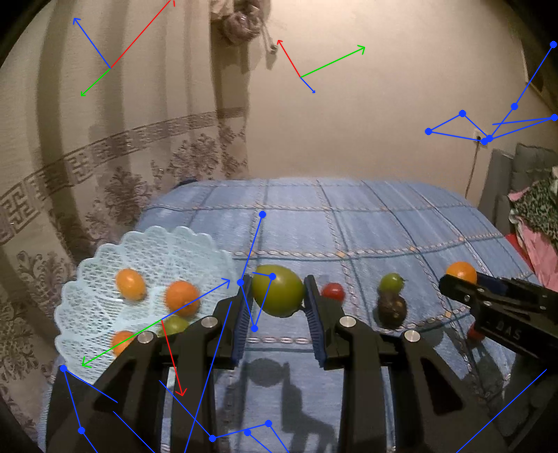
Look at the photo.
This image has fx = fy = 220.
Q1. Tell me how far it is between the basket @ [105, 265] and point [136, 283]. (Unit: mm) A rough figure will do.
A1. 63 millimeters.

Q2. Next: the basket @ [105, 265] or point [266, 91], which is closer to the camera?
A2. The basket @ [105, 265].

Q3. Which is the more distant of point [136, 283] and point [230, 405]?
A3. Point [136, 283].

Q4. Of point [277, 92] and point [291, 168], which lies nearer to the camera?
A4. Point [277, 92].

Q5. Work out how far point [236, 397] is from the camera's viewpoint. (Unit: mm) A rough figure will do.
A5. 138 millimeters.

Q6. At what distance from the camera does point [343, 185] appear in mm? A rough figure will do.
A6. 506 millimeters.

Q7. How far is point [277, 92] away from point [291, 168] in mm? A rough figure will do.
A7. 420 millimeters.

